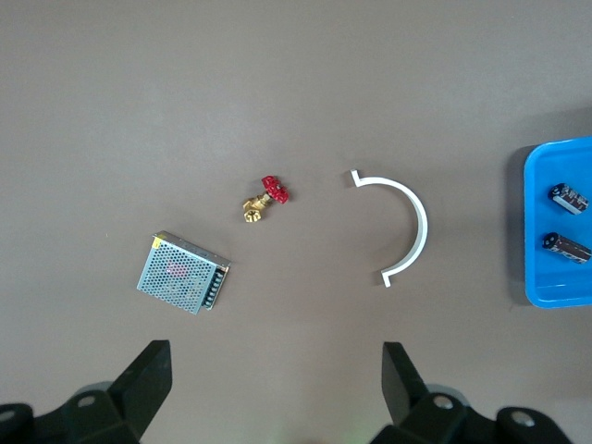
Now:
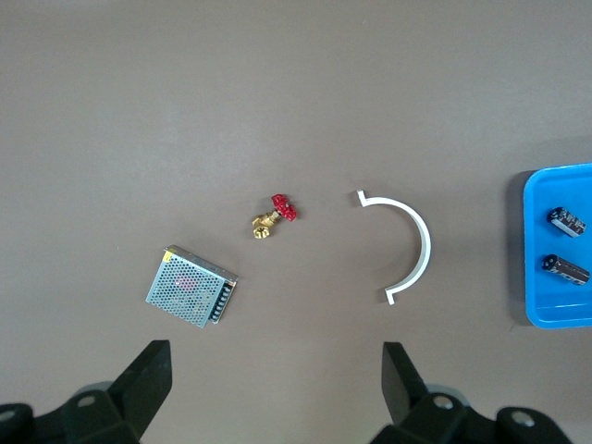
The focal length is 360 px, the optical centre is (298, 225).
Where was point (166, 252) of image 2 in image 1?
[156, 239]
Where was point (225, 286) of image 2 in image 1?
[217, 271]
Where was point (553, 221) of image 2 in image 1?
[555, 198]
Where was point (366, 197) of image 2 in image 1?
[360, 177]
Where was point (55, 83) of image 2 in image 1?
[31, 63]
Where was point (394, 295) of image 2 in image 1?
[390, 277]
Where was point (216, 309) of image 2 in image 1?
[209, 295]
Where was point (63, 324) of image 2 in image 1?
[55, 313]
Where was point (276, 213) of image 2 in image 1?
[267, 195]
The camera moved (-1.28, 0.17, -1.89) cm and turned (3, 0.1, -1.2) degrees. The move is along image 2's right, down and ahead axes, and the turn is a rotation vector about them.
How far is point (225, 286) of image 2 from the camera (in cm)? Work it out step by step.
In image 1: (217, 271)
Lens distortion: small
Without the rotation = (217, 271) rotated by (-3, -0.1, 1.2) degrees = (215, 289)
Parallax in x = 215 - 225 = -10 px
Pixels from centre = 215 - 298 = -83 px
Depth = (focal length * move right - pixels from centre * move ahead) / parallax = (360 * (-1.28) - (-83) * (-1.89)) / (-10) = (-460.8 - 156.87) / (-10) = -617.67 / (-10) = 61.8 cm
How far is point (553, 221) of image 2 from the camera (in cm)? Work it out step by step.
In image 1: (555, 198)
Lens distortion: small
Without the rotation = (555, 198) rotated by (-3, -0.1, 1.2) degrees = (554, 222)
Parallax in x = 554 - 553 = 1 px, too small to triangulate
Estimated depth ≈ 56.0 cm
